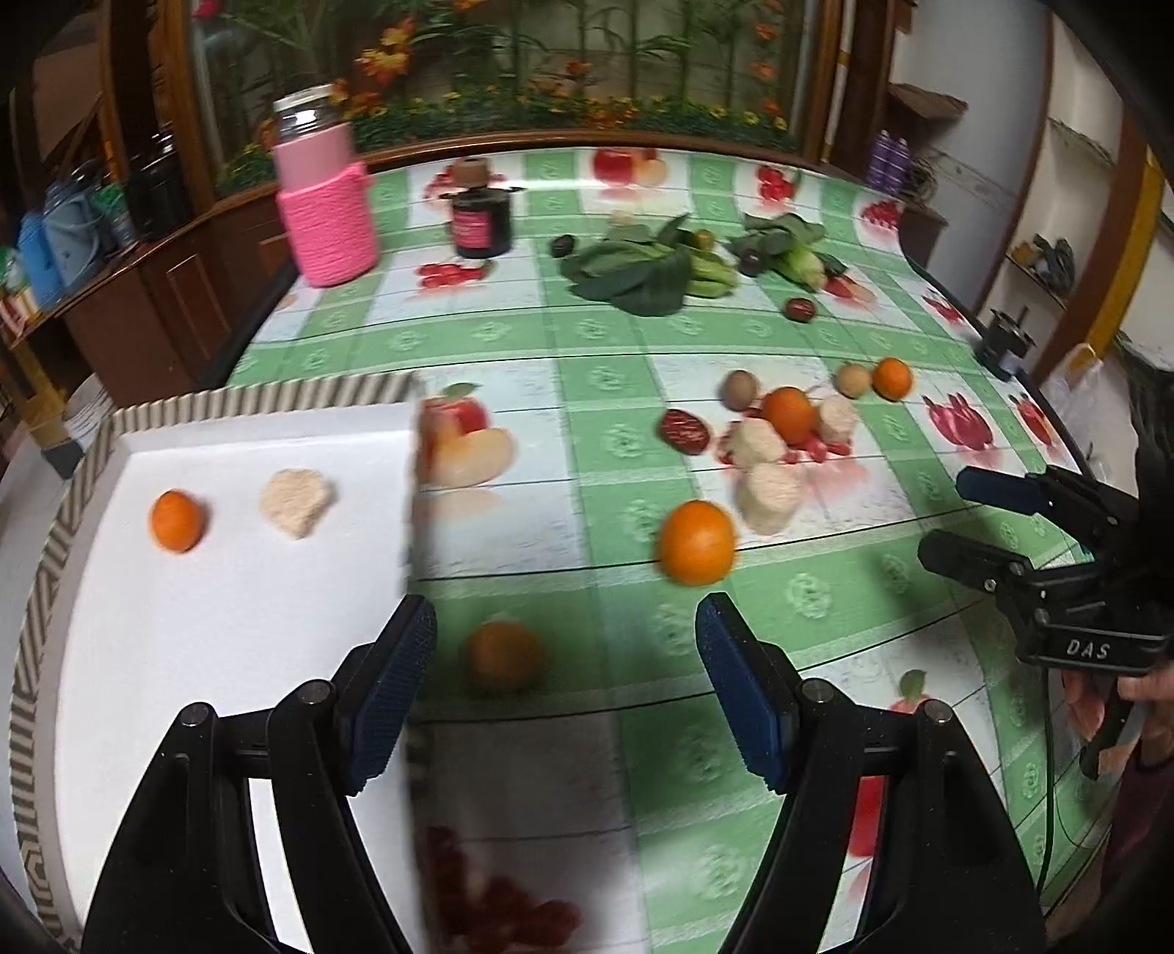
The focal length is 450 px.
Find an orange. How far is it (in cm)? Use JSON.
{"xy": [695, 548], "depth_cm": 16.3}
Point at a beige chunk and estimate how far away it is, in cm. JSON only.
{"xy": [768, 494], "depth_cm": 18.8}
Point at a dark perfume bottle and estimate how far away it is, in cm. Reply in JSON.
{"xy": [483, 227], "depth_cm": 33.8}
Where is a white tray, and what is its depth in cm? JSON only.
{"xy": [234, 621], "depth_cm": 15.2}
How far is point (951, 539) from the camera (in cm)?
13.0
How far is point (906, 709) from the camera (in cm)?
13.8
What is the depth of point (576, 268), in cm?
33.6
